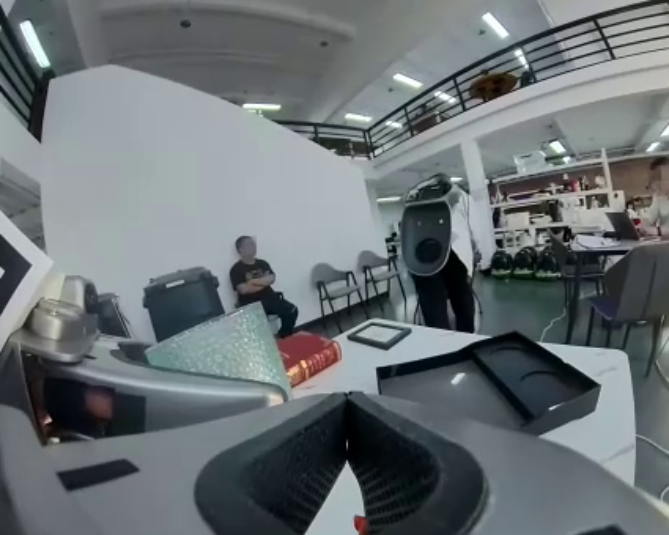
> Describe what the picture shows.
A gripper's wide-angle camera looks over a white table holding several objects, with people, chairs and shelves in a large room with a railed upper level behind it.
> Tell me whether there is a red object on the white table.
Yes, there is a red object with gold markings on the white table.
> Based on this photo, what's the distance between the tray seen at column 504, row 381 and the spot at column 284, row 306? No need to be exact.
212 cm
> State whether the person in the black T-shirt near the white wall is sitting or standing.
The person in the black T-shirt is sitting.
